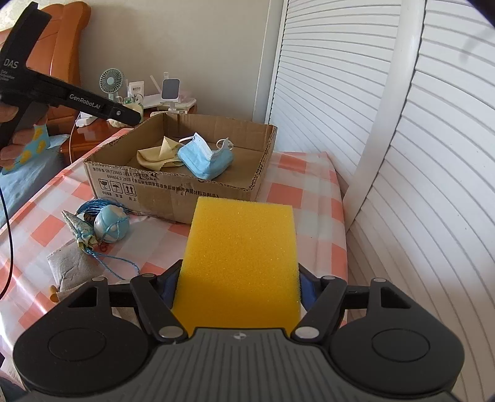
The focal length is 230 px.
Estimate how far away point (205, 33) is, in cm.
75.5
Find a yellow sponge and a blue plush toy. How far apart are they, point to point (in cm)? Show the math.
Yellow sponge: pixel (241, 257), depth ≈ 11.9 cm
Blue plush toy: pixel (111, 226), depth ≈ 24.8 cm
Offset across the image ≈ 15.6 cm
Depth offset = 24.8 - 11.9 = 12.9 cm
Straight-line distance = sqrt(offset across the image^2 + depth offset^2) = sqrt(15.6^2 + 12.9^2) = 20.2 cm
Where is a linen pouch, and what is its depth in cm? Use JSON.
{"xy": [74, 269], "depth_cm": 21.5}
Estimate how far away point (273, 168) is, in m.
0.44
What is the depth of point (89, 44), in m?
0.66
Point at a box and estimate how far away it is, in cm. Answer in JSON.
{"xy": [154, 188], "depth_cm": 27.6}
